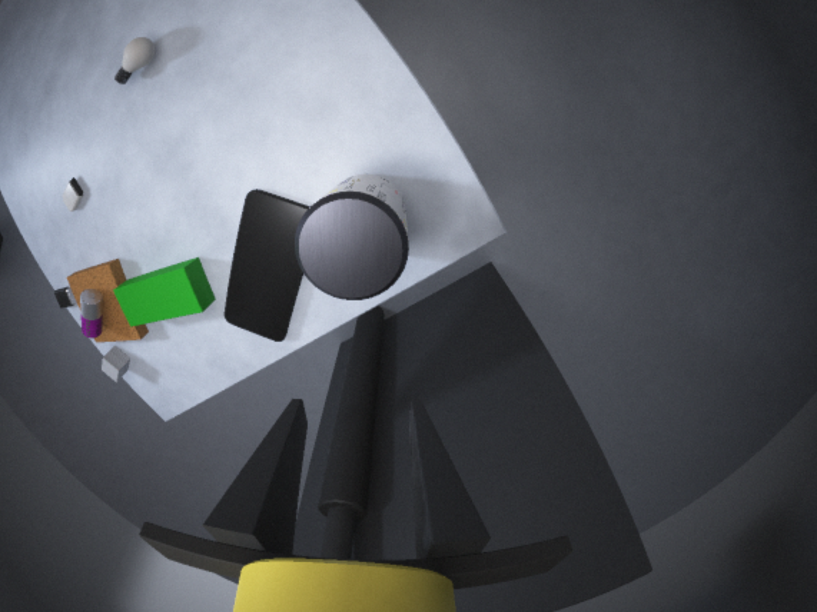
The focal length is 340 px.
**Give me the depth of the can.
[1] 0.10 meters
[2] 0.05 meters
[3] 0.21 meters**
3

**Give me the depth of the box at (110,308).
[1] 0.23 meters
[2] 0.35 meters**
2

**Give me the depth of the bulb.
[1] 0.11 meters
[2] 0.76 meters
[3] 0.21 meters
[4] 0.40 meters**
3

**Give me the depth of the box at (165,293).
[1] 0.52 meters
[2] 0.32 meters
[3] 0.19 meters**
2

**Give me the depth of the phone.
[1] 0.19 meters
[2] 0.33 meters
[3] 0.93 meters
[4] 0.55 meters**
2

